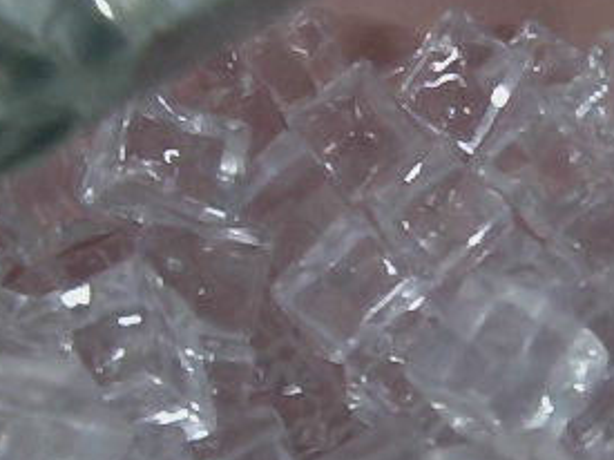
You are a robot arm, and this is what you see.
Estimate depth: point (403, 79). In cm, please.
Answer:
21 cm
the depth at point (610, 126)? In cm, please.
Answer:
20 cm
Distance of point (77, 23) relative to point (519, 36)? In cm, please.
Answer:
12 cm
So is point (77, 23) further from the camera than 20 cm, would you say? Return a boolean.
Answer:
false
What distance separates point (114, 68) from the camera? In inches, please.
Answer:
4 in
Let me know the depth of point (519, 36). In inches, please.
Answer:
8 in
